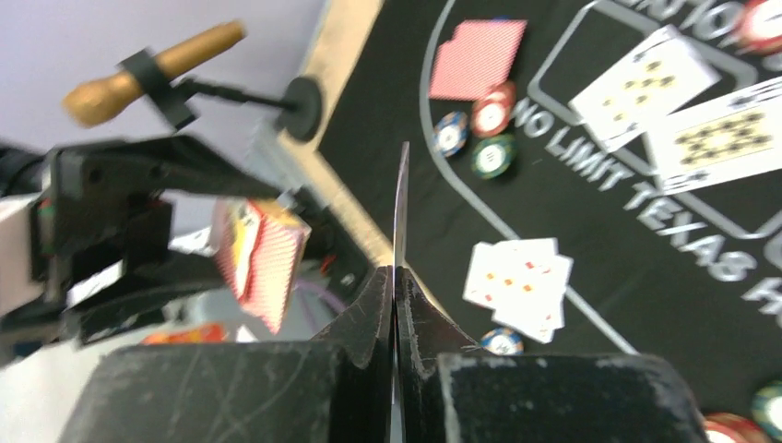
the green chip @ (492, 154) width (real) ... 1.8 inches
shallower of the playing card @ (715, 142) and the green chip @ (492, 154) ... the playing card
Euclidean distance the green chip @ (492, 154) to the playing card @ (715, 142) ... 7.1 inches
